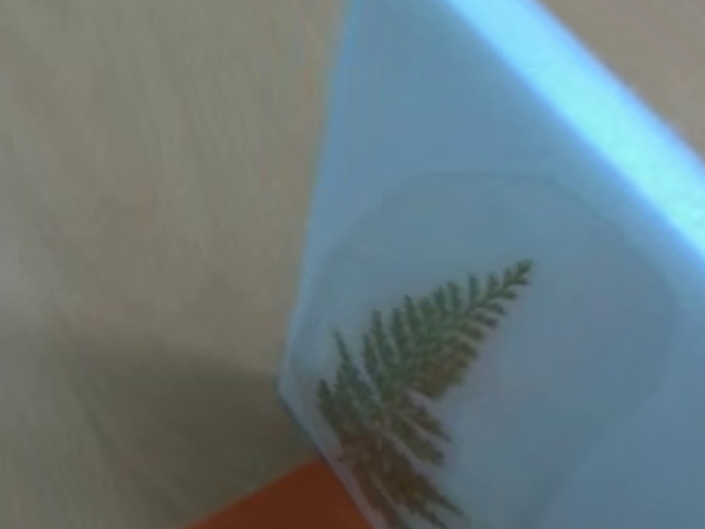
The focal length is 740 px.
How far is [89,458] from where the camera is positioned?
0.483 feet

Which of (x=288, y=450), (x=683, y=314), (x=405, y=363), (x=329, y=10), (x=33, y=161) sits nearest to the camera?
(x=683, y=314)

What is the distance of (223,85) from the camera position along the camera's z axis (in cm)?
19.2

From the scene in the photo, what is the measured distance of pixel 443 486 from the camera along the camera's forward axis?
10.4cm

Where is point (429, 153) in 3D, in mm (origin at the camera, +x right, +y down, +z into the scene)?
(7, -10, 65)

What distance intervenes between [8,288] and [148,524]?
0.063 meters

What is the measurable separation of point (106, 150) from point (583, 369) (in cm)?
14.7

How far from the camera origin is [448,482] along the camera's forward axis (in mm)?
102

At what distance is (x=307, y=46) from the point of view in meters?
0.200

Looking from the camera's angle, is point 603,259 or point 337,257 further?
point 337,257

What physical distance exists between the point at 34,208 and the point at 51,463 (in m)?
0.062

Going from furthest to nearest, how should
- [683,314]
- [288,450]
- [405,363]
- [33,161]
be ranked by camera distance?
[33,161]
[288,450]
[405,363]
[683,314]

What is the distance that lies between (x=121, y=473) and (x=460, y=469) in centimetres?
8.0

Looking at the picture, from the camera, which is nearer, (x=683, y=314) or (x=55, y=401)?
(x=683, y=314)

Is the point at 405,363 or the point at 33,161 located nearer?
the point at 405,363

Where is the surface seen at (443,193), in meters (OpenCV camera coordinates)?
(0.008, -0.006, 0.067)

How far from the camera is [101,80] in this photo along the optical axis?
0.624ft

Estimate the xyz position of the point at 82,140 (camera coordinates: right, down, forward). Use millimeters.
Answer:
(-68, -31, 181)

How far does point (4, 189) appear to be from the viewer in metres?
0.174

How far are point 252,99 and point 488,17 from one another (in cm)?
14.4

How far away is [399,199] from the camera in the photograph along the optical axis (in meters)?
0.073

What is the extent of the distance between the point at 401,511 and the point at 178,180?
96mm

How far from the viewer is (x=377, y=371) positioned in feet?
0.333
